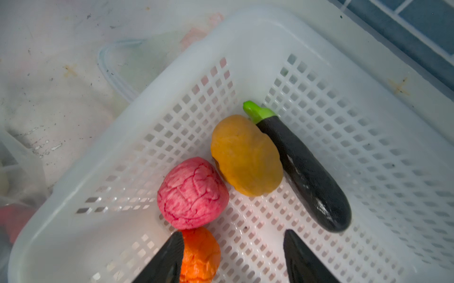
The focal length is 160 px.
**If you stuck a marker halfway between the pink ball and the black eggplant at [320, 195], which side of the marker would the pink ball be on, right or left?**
Left.

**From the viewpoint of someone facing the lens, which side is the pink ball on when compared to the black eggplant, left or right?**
Right.

